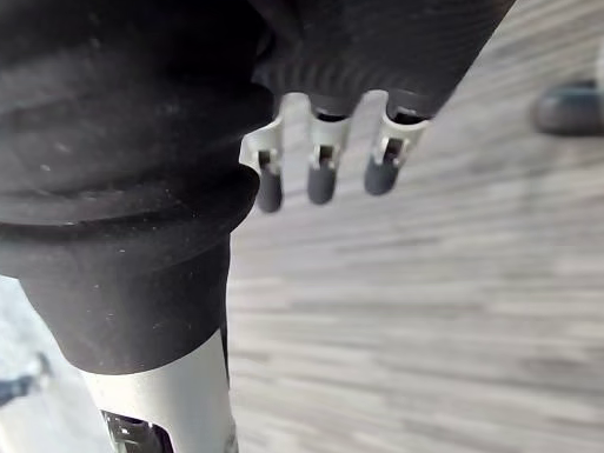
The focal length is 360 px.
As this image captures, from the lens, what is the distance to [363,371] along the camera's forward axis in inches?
29.51

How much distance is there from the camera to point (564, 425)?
1.783ft

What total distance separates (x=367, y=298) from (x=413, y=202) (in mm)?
213

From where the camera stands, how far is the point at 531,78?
0.462m

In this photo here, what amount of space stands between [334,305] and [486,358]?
288 millimetres

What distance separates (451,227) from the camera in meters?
0.562

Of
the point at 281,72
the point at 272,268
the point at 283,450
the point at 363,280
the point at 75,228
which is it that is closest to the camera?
the point at 75,228

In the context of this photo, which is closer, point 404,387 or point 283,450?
point 404,387

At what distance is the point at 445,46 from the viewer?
3.43 inches

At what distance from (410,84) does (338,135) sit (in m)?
0.063

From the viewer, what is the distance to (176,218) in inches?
2.38

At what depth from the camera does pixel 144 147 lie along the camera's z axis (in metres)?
0.055

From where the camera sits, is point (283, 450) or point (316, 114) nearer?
point (316, 114)

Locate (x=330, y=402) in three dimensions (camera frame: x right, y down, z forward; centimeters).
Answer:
(6.7, 42.5, 83.6)

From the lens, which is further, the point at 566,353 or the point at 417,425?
the point at 417,425

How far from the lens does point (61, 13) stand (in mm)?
46

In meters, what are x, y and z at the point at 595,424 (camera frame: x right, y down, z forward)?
(0.434, 0.293, 0.517)

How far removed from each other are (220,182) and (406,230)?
0.569 meters

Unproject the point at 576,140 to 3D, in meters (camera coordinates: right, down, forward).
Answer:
(0.340, -0.106, 0.453)

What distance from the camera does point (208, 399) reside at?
0.082 meters

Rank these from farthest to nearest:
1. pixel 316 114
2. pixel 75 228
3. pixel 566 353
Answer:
pixel 566 353 → pixel 316 114 → pixel 75 228

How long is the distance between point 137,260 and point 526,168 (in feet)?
1.799

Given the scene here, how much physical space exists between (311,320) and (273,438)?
0.484m
